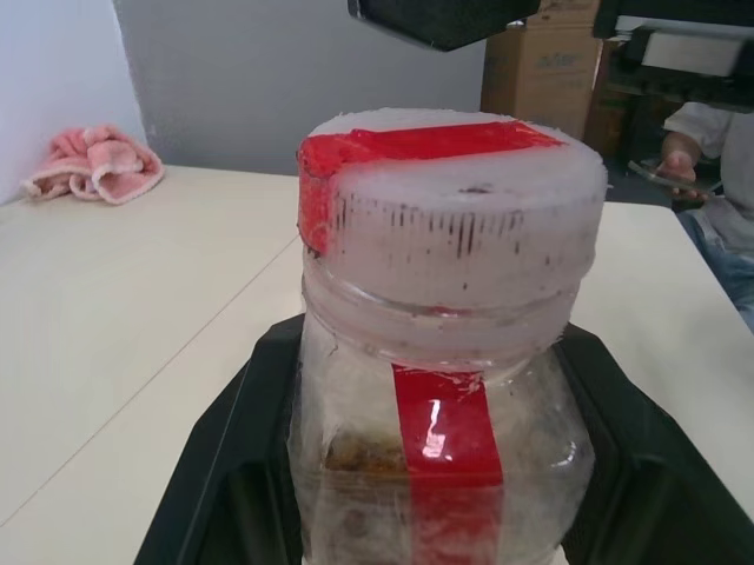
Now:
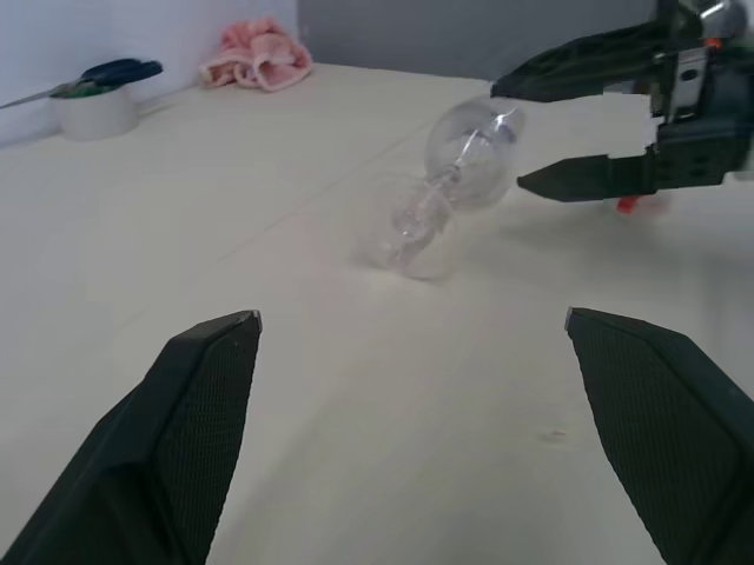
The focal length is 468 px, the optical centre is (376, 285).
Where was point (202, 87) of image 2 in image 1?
[28, 201]
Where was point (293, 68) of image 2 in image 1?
[142, 175]
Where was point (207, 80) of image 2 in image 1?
[35, 194]
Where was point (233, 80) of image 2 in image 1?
[69, 192]
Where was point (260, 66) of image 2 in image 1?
[102, 178]
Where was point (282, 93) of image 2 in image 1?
[130, 204]
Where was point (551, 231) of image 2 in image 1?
hidden
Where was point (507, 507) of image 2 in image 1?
out of view
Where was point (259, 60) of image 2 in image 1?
[100, 172]
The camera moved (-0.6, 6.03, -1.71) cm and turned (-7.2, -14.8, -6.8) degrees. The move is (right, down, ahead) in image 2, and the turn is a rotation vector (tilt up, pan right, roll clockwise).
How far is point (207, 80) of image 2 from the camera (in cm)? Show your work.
Same point in image 1: (35, 194)
Lens distortion: small
With the camera's turn undone = (35, 194) rotated by (7.2, 14.8, 6.8) degrees = (200, 118)
Disparity in y = 118 − 80 = 38 px
Pixels from centre = 118 − 285 = -167 px
Depth = (focal length × move down − pixels from centre × move ahead) / disparity = (468 × 6.03 − (-167) × (-1.71)) / 38 = (2822.04 − 285.57) / 38 = 2536.47 / 38 = 66.7 cm
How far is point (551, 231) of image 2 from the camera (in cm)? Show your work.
Same point in image 1: hidden, so can't triangulate
Depth ≈ 30.4 cm
